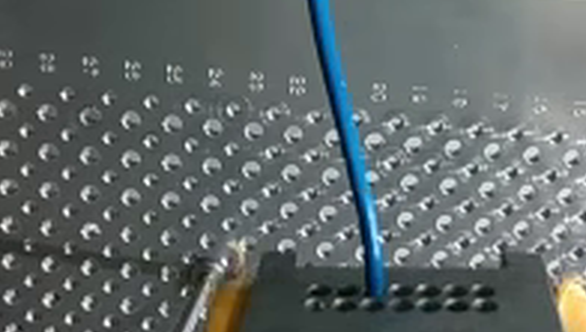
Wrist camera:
The direct distance between the surface at (443, 79) and the surface at (372, 61) works out to 1.4 inches.
By my estimate, the surface at (267, 166) is 17.9 inches from the camera.
The segment joining the surface at (31, 85) and the surface at (64, 246) has a length of 3.3 inches.
The real-world distance between the surface at (267, 166) and the surface at (40, 198) is approximately 4.6 inches.
The distance from the camera to the surface at (372, 61) is 17.1 inches.
The distance between the camera and the surface at (58, 157) comes out to 18.2 inches.
The estimated depth of the surface at (31, 85) from the camera is 17.9 inches.
